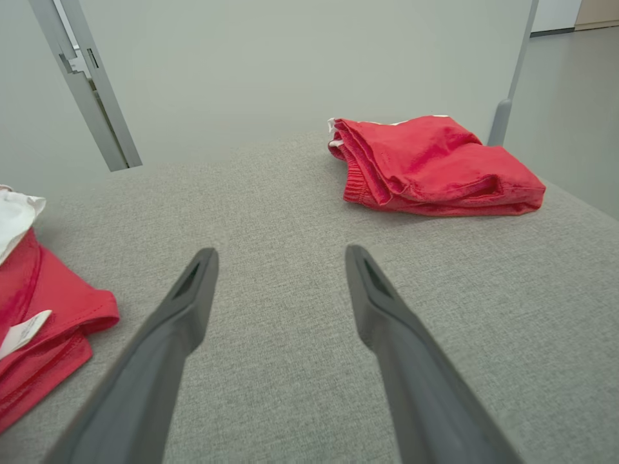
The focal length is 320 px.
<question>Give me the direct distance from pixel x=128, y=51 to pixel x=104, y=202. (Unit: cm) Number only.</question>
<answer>43.3</answer>
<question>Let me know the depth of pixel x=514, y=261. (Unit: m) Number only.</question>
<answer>0.246</answer>
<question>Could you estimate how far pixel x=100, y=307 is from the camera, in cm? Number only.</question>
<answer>18.8</answer>
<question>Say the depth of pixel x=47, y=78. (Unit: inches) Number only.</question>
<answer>22.0</answer>
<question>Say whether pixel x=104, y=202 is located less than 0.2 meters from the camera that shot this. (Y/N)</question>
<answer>N.</answer>
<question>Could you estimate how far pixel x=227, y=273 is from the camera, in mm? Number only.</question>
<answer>237</answer>
